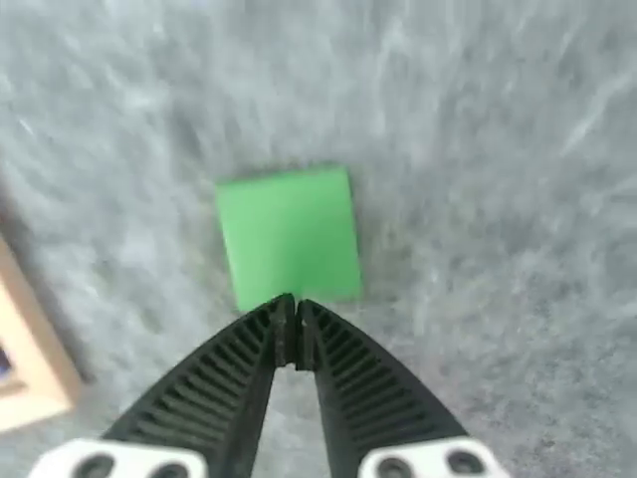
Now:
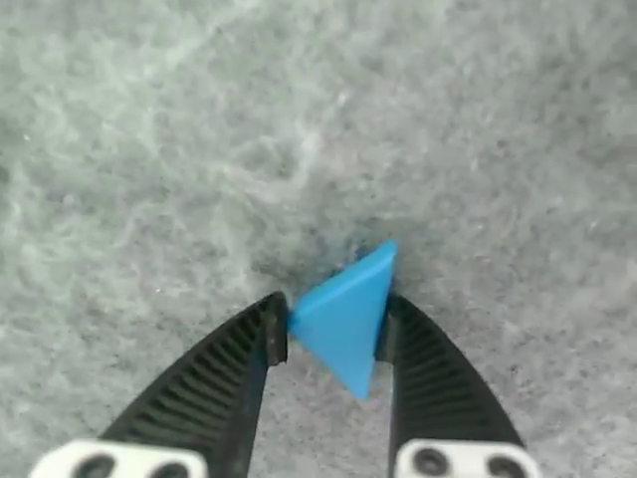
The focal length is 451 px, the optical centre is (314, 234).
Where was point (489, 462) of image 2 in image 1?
on the gripper
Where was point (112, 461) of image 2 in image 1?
on the gripper
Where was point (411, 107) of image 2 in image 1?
out of view
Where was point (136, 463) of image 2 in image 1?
on the gripper
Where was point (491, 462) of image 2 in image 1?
on the gripper
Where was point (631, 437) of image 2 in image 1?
out of view
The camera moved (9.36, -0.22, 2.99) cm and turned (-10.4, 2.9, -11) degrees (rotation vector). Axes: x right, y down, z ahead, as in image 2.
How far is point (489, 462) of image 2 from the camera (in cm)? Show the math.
Same point in image 1: it moves with the camera, so can't triangulate
Depth by eye ≈ 7.3 cm
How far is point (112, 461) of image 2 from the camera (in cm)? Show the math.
Same point in image 1: it moves with the camera, so can't triangulate
Depth by eye ≈ 7.1 cm
